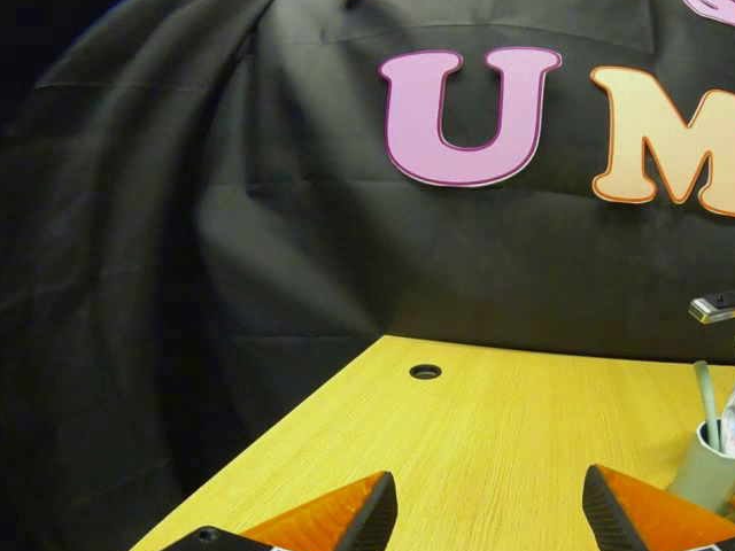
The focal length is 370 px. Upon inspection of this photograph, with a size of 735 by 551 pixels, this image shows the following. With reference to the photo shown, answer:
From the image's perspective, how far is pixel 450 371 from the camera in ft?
1.85

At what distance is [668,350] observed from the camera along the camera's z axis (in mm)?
501

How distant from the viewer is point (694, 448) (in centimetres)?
19.2

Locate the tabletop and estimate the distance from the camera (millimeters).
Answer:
[495,439], 375 millimeters

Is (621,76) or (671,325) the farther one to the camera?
(671,325)

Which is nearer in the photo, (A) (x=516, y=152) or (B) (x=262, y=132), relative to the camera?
(A) (x=516, y=152)

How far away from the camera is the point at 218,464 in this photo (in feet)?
2.71

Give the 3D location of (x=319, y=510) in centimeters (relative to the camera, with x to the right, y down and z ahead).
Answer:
(-2.4, 8.7, 10.2)

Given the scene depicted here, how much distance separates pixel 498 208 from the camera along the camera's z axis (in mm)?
572

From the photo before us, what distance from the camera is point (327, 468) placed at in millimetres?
347

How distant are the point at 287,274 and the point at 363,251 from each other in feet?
0.54

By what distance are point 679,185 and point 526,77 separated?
1.089ft

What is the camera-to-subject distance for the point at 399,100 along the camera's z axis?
0.59 m

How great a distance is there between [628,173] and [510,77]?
272mm

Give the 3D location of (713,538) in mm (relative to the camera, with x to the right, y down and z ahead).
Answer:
(85, 82, 39)

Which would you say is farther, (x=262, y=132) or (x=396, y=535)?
(x=262, y=132)

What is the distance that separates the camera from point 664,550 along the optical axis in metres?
0.04

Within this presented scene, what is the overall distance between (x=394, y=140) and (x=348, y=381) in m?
0.46

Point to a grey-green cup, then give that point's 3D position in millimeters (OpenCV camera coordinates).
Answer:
(718, 472), at (276, 187, 155)
